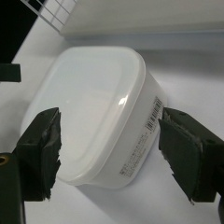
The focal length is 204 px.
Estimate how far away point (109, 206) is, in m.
0.187
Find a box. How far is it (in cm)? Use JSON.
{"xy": [96, 102], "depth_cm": 15.7}
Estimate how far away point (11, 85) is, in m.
0.459
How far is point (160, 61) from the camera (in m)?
0.215
